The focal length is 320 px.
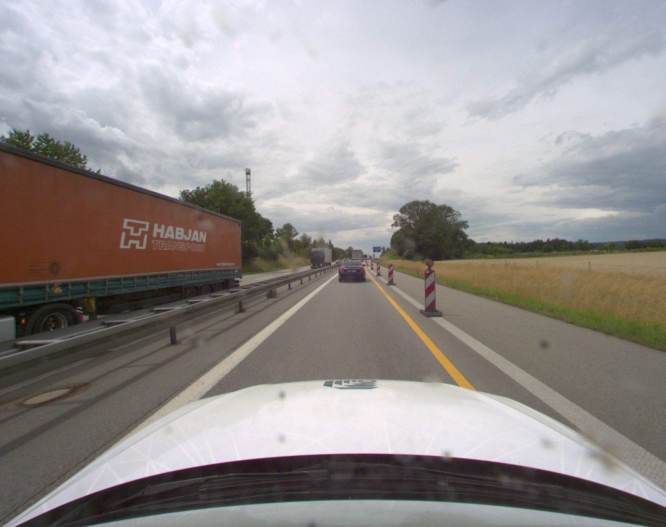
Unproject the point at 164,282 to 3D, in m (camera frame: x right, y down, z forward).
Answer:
(-5.61, 0.64, 11.11)

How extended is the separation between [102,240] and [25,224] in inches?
76.2

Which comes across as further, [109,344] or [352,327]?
[352,327]

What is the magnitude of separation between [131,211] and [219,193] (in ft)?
132

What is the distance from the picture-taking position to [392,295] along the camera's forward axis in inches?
518

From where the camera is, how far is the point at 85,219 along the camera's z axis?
315 inches

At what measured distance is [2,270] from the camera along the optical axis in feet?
20.4

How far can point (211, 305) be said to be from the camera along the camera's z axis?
7.85 meters

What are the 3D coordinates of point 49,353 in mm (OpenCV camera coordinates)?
(-3114, 980, 3735)

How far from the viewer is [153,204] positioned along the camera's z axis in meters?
10.6

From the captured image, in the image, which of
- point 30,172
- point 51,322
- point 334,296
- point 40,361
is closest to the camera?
point 40,361

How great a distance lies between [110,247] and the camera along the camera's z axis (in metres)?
8.73

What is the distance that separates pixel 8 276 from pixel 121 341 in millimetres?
3390

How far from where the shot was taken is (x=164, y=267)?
11.2 meters

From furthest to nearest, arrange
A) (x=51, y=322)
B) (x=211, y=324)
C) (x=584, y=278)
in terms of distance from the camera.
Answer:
(x=584, y=278), (x=211, y=324), (x=51, y=322)

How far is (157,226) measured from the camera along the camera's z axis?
10.8 metres

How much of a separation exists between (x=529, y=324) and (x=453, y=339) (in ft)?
7.88

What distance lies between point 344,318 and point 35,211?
6.92 m

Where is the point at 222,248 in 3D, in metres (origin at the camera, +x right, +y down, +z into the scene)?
(-5.30, -0.75, 15.87)

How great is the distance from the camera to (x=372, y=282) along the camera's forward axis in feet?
66.9

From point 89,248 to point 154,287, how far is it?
2721 millimetres

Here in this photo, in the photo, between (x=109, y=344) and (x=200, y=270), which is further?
(x=200, y=270)

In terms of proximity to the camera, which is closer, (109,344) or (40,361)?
(40,361)
